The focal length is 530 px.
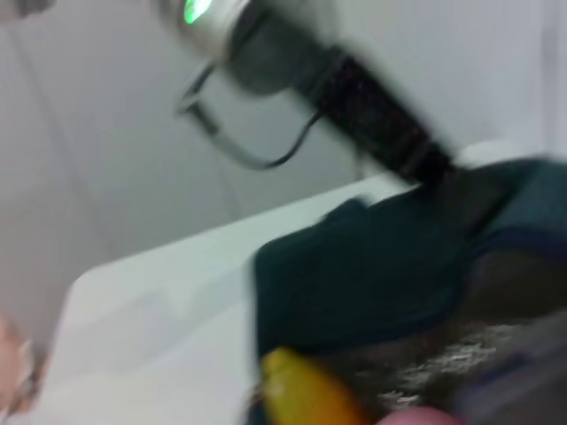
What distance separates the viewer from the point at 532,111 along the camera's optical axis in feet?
2.050

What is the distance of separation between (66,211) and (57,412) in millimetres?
923

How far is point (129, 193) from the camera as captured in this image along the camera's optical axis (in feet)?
4.243

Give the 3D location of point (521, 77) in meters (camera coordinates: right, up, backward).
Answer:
(0.266, 0.157, -0.622)

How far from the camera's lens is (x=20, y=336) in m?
1.499

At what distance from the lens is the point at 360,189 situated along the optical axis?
723 millimetres

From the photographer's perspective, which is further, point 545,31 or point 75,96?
point 75,96

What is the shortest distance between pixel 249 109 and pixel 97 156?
0.366m

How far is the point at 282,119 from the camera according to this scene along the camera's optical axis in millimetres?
1216

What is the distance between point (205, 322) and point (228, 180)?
30.83 inches

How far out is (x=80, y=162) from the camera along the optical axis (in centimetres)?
124.3

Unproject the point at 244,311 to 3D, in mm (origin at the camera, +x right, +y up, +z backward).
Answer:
(-45, -98, -541)

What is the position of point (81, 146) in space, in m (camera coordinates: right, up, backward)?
(-0.472, 0.154, -1.224)

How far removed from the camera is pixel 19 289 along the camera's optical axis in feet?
4.818

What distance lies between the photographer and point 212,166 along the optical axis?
1.272m

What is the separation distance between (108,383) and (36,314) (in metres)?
1.193

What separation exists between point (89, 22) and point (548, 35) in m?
0.879

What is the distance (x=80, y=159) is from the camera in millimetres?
1240

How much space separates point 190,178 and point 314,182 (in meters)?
0.304

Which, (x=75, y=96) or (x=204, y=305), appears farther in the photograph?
(x=75, y=96)

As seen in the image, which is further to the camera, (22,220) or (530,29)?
(22,220)
